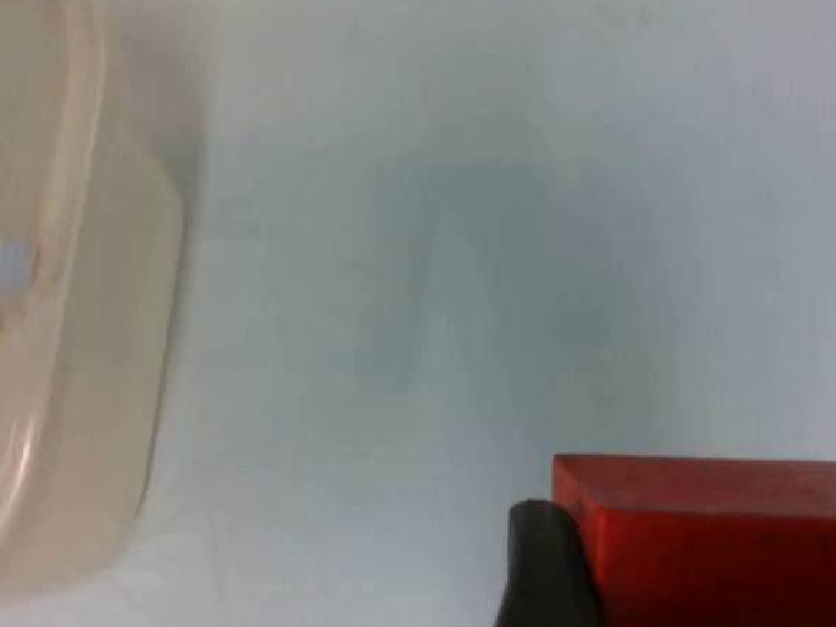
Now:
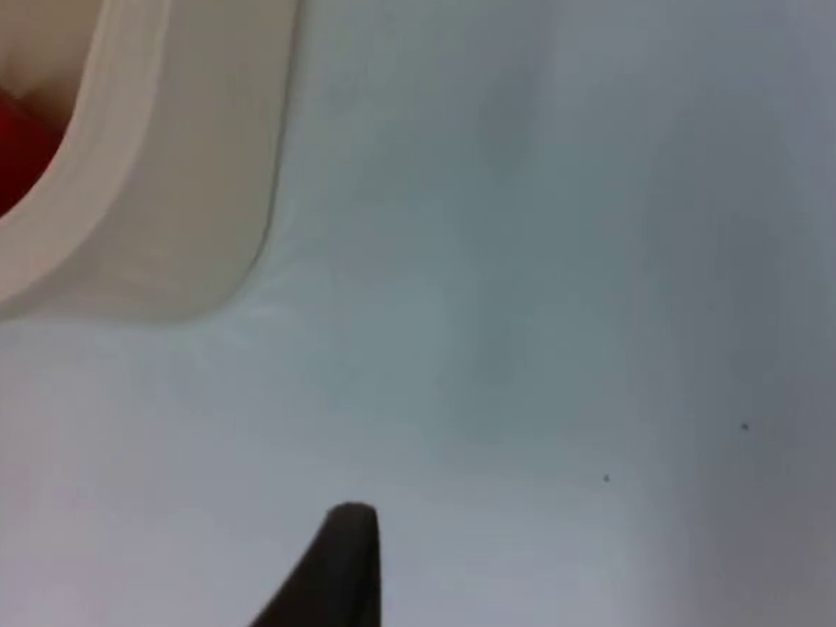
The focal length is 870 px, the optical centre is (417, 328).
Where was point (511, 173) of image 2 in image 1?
[398, 417]
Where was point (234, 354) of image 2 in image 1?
[110, 611]
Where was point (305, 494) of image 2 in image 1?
out of view
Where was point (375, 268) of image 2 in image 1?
[263, 514]
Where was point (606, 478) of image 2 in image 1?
out of view
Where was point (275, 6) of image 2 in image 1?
[161, 261]
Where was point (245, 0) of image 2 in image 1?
[133, 271]
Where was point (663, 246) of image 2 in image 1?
[544, 491]
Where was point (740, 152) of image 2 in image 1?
[609, 400]
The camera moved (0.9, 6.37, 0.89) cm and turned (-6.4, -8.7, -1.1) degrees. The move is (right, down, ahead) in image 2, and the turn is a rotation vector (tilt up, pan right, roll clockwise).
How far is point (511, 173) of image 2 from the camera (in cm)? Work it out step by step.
Same point in image 1: (398, 417)
Lens distortion: small
With the camera's turn undone = (398, 417) rotated by (6.4, 8.7, 1.1) degrees = (530, 321)
Parallax in y = 321 - 173 = 148 px
Pixels from centre = 321 - 328 = -7 px
Depth = (focal length × move down - pixels from centre × move ahead) / parallax = (870 × 6.37 - (-7) × 0.89) / 148 = (5541.9 - (-6.23)) / 148 = 5548.13 / 148 = 37.5 cm
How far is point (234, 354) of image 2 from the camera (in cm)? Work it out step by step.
Same point in image 1: (110, 611)
Lens distortion: small
With the camera's turn undone = (110, 611) rotated by (6.4, 8.7, 1.1) degrees = (254, 494)
Parallax in y = 494 - 354 = 140 px
Pixels from centre = 494 - 328 = 166 px
Depth = (focal length × move down - pixels from centre × move ahead) / parallax = (870 × 6.37 - 166 × 0.89) / 140 = (5541.9 - 147.74) / 140 = 5394.16 / 140 = 38.5 cm
